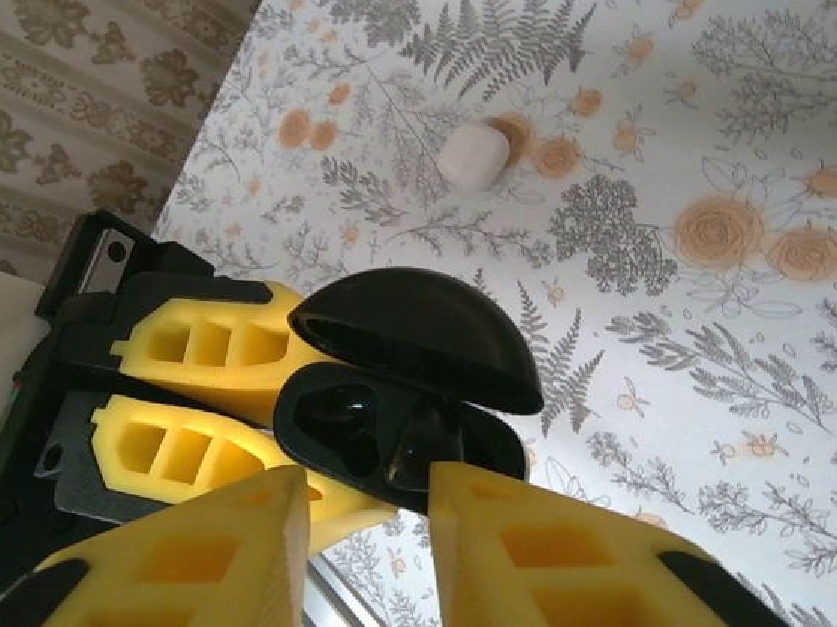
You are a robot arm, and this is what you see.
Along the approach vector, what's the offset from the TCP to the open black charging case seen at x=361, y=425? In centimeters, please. 2.0 centimeters
